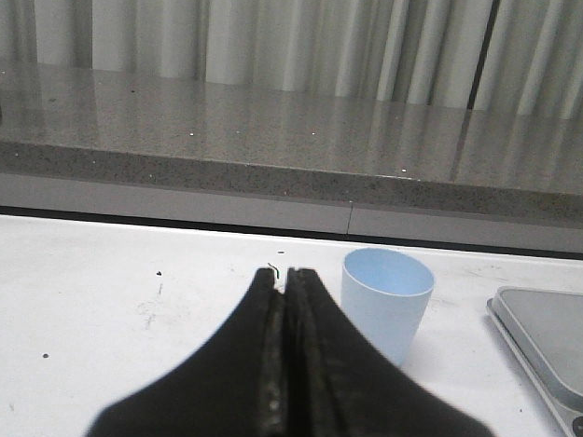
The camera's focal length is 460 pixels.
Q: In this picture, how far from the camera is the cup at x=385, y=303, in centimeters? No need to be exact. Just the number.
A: 36
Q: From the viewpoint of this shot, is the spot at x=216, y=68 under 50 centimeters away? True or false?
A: False
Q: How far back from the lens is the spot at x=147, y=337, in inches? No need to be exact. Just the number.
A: 16
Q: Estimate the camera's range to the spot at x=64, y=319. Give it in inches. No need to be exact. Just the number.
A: 16
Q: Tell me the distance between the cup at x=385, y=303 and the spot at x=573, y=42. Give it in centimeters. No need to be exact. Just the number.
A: 112
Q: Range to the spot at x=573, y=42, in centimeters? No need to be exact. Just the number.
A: 114
